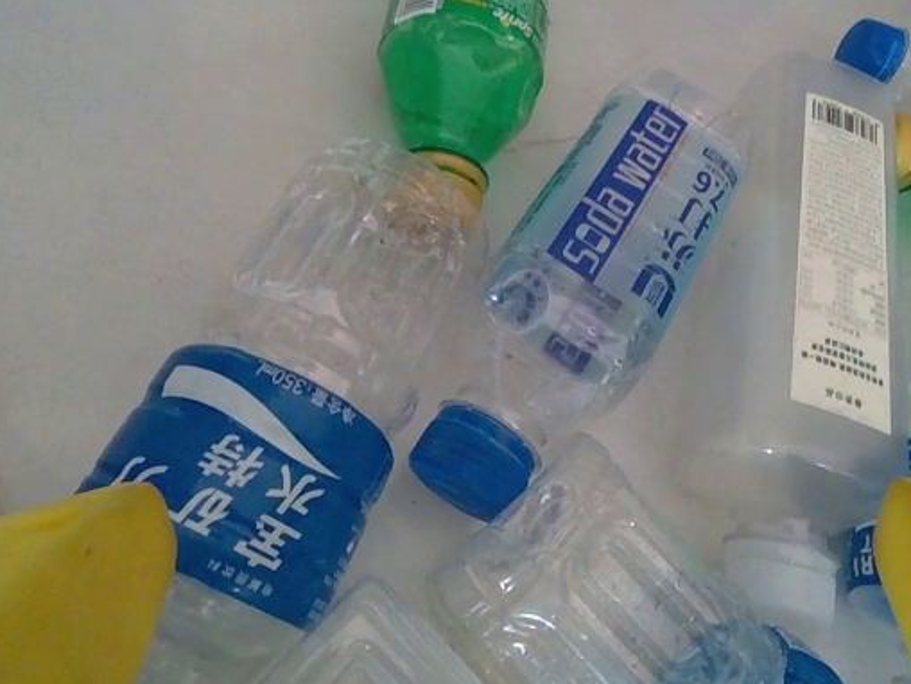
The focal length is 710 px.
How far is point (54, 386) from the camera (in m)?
0.202
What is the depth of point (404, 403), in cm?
18.2
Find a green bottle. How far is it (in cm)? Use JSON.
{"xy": [463, 36], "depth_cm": 23.3}
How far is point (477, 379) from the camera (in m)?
0.197
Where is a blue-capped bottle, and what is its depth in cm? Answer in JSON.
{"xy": [264, 422], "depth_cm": 15.4}
